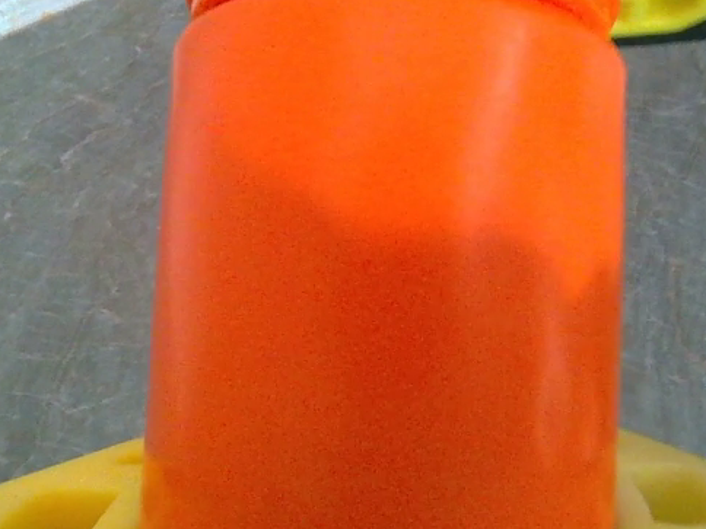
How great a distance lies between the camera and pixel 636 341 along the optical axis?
0.306m

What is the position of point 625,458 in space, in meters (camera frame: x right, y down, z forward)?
(0.034, 0.024, 0.072)

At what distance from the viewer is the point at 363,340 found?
51mm

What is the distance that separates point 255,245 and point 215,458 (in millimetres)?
21

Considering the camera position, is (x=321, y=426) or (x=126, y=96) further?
(x=126, y=96)

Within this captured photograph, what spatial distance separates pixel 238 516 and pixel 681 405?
0.292 metres

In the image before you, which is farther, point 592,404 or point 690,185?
point 690,185

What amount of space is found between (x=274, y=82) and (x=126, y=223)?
31.4cm

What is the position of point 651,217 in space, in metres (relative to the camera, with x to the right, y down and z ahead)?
(0.191, -0.030, 0.360)

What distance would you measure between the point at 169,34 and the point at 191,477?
471mm

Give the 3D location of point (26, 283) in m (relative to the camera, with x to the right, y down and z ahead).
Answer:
(-0.176, 0.010, 0.312)

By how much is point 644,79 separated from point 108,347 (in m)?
0.437

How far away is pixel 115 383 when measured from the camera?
0.921 ft

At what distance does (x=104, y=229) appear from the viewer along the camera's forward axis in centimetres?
33.6

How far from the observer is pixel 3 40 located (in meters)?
0.444

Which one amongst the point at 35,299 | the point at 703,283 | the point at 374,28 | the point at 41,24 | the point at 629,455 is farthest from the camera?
the point at 41,24

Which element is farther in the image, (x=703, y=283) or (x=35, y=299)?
(x=703, y=283)

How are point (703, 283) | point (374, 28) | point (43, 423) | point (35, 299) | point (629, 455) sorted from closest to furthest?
1. point (374, 28)
2. point (629, 455)
3. point (43, 423)
4. point (35, 299)
5. point (703, 283)

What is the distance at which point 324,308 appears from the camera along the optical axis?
0.169 ft

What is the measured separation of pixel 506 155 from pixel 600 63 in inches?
0.61

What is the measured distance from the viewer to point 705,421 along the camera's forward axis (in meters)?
0.281

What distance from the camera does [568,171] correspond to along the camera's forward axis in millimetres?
54

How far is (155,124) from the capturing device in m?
0.392
